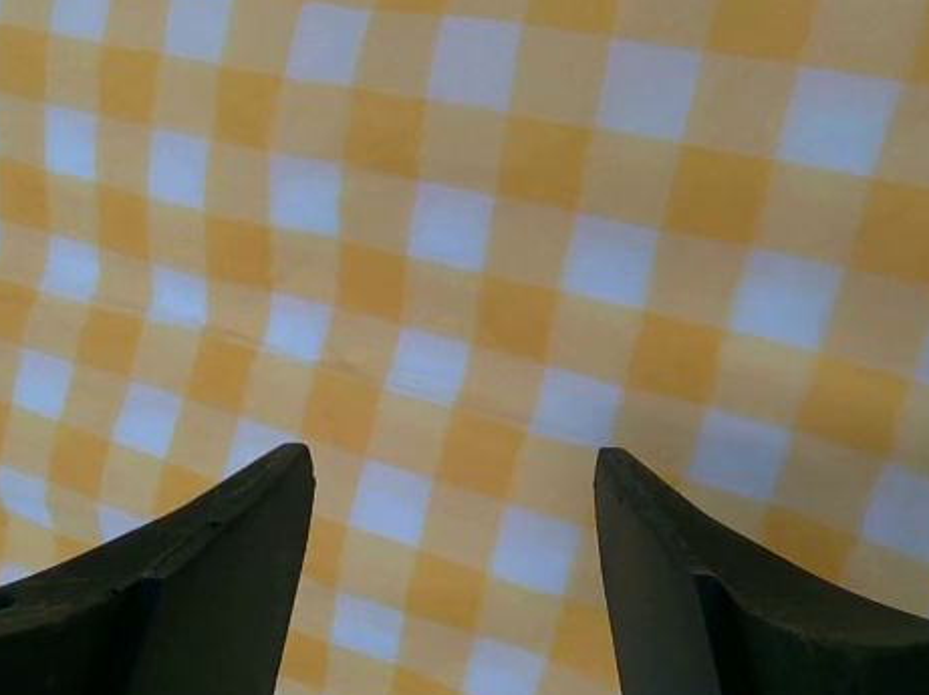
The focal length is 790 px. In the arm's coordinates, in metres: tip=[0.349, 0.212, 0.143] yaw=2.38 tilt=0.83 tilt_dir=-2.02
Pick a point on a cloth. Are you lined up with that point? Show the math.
Cloth: at (460, 188)
Where the gripper would land if it went straight down: (579, 392)
Error right in the picture ≈ -0.039 m
Error up in the picture ≈ 0.067 m
Picture right, in the arm's axes = (cos(yaw), sin(yaw)) = (cos(2.38), sin(2.38)) = (-0.724, 0.690)
Picture up, in the arm's axes = (-sin(yaw), cos(yaw)) = (-0.690, -0.724)
Move = error right * picture right + error up * picture up = -0.039 * (-0.724, 0.690) + 0.067 * (-0.690, -0.724) = (-0.018, -0.075) m
Goal = tip + move = (0.349, 0.212) + (-0.018, -0.075) = (0.331, 0.137) m
Distance to move = sqrt((-0.018)^2 + (-0.075)^2) = 0.077 m
Lined up (within 0.02 m)? 0.077 >= 0.02, so no
